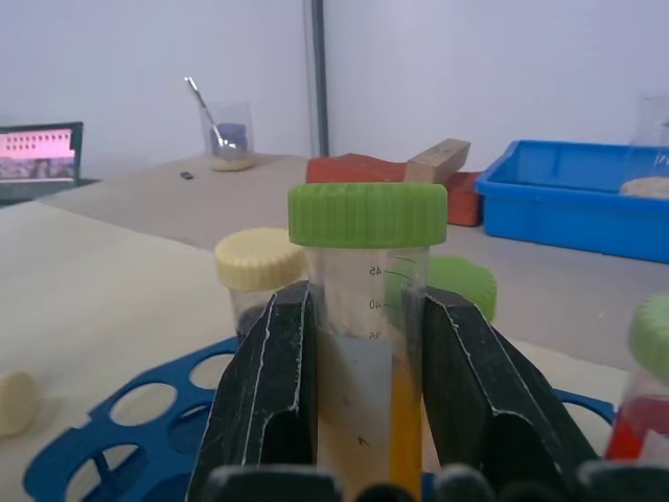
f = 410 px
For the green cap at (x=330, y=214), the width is 1 cm.
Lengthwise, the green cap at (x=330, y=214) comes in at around 3 cm.
